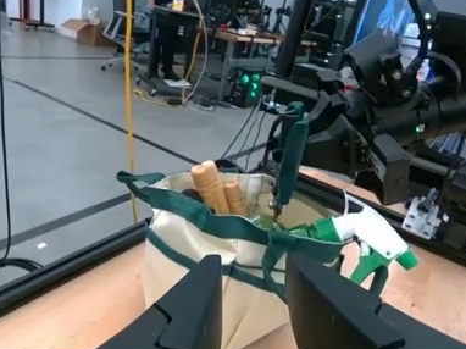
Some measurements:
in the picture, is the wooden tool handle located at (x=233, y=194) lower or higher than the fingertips In the picture, the wooden tool handle located at (x=233, y=194) appears higher than the fingertips.
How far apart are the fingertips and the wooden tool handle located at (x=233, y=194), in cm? 28.3 centimeters, roughly.
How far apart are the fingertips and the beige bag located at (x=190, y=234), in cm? 22.0 centimeters, roughly.
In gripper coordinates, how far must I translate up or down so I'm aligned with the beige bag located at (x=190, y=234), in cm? For the arm to point straight at the beige bag located at (x=190, y=234), its up/down shift in the gripper frame is 8.5 centimeters down.
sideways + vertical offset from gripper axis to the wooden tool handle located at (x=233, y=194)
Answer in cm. It's 0.8 centimeters to the right and 7.5 centimeters down.
